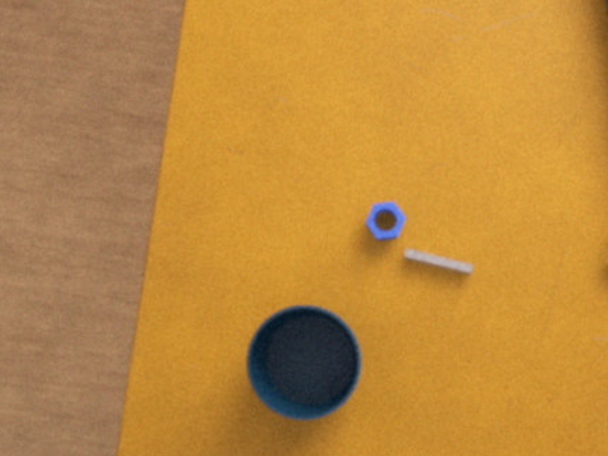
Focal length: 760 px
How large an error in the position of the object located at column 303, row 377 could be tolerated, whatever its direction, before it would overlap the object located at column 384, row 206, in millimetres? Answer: 41
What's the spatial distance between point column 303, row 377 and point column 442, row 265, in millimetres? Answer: 83
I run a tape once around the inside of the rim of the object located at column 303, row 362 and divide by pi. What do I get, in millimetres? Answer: 45
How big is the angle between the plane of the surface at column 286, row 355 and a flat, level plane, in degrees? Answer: 0
